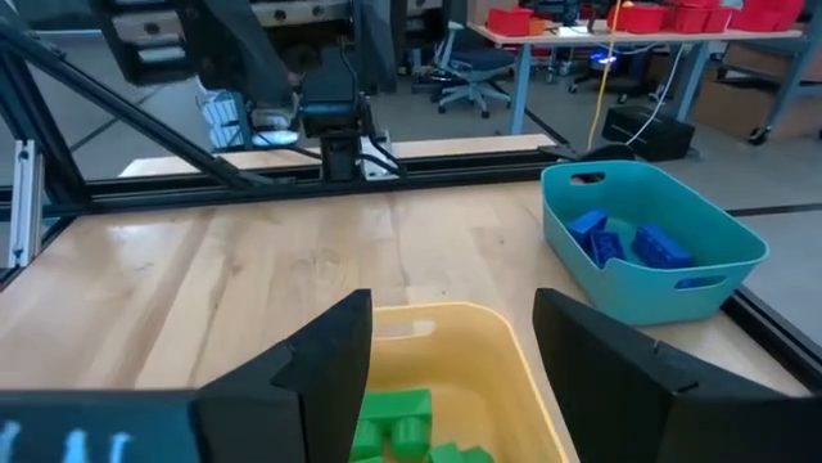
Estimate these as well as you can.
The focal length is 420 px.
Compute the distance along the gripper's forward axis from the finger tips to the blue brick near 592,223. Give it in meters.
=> 0.333 meters along the approach axis.
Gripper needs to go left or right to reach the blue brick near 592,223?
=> Going by the photo, right.
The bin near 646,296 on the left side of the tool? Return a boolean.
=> False
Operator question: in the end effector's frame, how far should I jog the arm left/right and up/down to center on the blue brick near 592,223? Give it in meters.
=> The in-plane displacement from the gripper axis to the blue brick near 592,223 amounts to 0.186 meters to the right and 0.092 meters down.
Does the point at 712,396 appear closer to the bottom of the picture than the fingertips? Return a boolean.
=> True.
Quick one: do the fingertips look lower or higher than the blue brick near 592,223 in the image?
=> In the image, the fingertips appear lower than the blue brick near 592,223.
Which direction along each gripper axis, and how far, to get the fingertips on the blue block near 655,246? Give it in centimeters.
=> Move the gripper 23.8 centimeters to the right, 10.5 centimeters down and 29.6 centimeters forward.
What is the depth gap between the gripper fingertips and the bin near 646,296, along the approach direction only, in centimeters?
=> Still 20.7 centimeters.
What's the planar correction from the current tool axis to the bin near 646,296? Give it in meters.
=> In the end effector's frame, pointing the fingers straight at the bin near 646,296 calls for a shift of 0.184 meters to the right and 0.113 meters down.
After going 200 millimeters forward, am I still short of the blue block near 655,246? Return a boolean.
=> True
